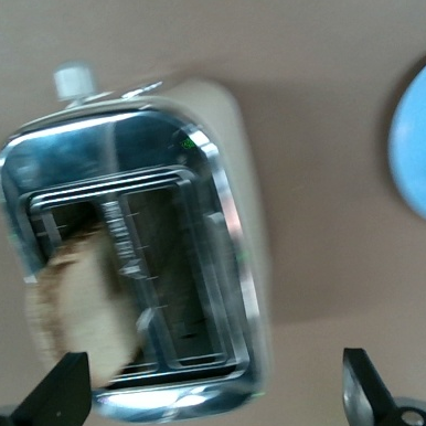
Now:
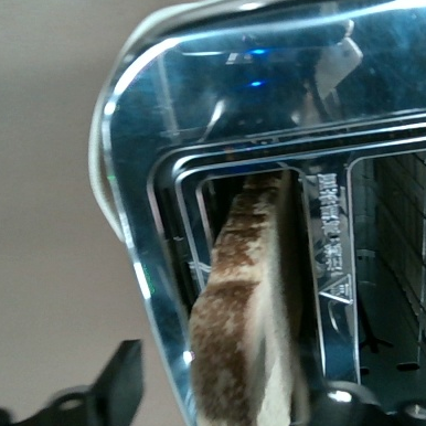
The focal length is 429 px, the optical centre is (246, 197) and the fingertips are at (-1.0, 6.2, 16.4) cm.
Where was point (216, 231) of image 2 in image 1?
[65, 237]
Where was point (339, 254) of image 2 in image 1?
[130, 247]
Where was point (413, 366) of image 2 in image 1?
[203, 319]
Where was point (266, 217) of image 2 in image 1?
[99, 229]
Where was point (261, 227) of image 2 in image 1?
[90, 234]
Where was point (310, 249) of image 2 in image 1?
[113, 245]
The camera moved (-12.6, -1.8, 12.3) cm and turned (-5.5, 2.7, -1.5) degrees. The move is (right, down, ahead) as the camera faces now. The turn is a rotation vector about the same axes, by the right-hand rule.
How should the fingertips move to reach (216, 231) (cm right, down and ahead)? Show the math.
Match in image 1: (65, 237)
Lens distortion: small
Without the rotation = (65, 237) rotated by (5.5, -2.7, 1.5) degrees = (41, 191)
Disparity in x = 41 - 216 = -175 px
Pixels from centre = 41 - 246 = -205 px
Depth = (focal length * move right - pixels from centre * move ahead) / disparity = (429 * (-12.6) - (-205) * 12.3) / (-175) = (-5405.4 - (-2521.5)) / (-175) = -2883.9 / (-175) = 16.5 cm
Right of the camera = (x - centre x) * depth / focal length = (216 - 246) * 16.5 / 429 = -1.2 cm
Down from the camera = (y - centre y) * depth / focal length = (231 - 197) * 16.5 / 429 = 1.3 cm
Offset = (right, down, depth) - fingertips = (-1.2, 1.3, 16.5) - (-1.0, 6.2, 16.4) = (-0.2, -4.9, 0.1) cm
Between the fingers? no
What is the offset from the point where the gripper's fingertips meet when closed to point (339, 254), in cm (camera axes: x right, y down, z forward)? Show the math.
Match in image 1: (130, 247)
Lens distortion: small
Without the rotation = (130, 247) rotated by (5.5, -2.7, 1.5) degrees = (108, 203)
Disparity in x = 108 - 339 = -231 px
Pixels from centre = 108 - 246 = -138 px
Depth = (focal length * move right - pixels from centre * move ahead) / disparity = (429 * (-12.6) - (-138) * 12.3) / (-231) = (-5405.4 - (-1697.4)) / (-231) = -3708 / (-231) = 16.1 cm
Right of the camera = (x - centre x) * depth / focal length = (339 - 246) * 16.1 / 429 = 3.5 cm
Down from the camera = (y - centre y) * depth / focal length = (254 - 197) * 16.1 / 429 = 2.1 cm
Offset = (right, down, depth) - fingertips = (3.5, 2.1, 16.1) - (-1.0, 6.2, 16.4) = (4.5, -4.1, -0.3) cm
Between the fingers? no
